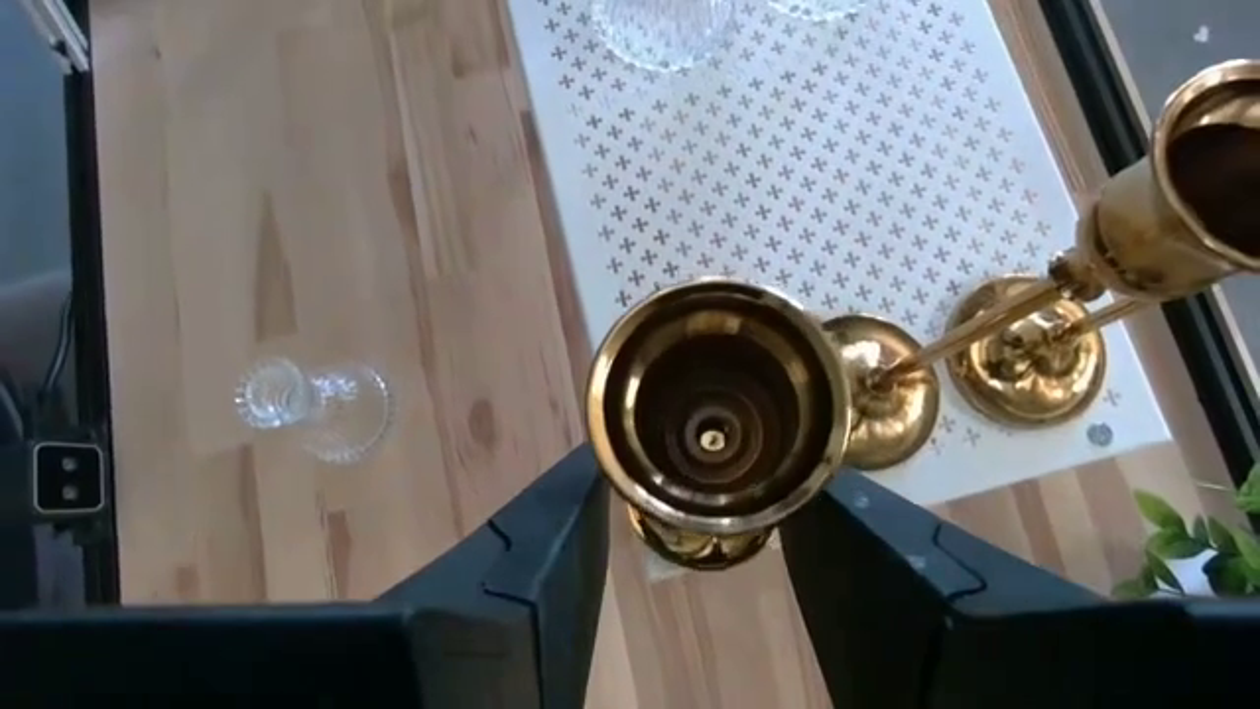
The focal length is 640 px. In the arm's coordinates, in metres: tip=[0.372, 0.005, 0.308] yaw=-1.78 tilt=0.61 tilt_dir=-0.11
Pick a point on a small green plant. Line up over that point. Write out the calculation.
Small green plant: at (1178, 542)
Where the gripper would land: (689, 504)
Error right in the image: about 0.258 m
Error up in the image: about -0.022 m
Image right, in the arm's axes = (cos(yaw), sin(yaw)) = (cos(-1.78), sin(-1.78)) = (-0.208, -0.978)
Image up, in the arm's axes = (-sin(yaw), cos(yaw)) = (0.978, -0.208)
Move = error right * image right + error up * image up = 0.258 * (-0.208, -0.978) + (-0.022) * (0.978, -0.208) = (-0.075, -0.248) m
Target = tip + move = (0.372, 0.005) + (-0.075, -0.248) = (0.297, -0.243) m
Length of the move = sqrt((-0.075)^2 + (-0.248)^2) = 0.259 m
Lined up already (within 0.02 m)? 0.259 >= 0.02, so no
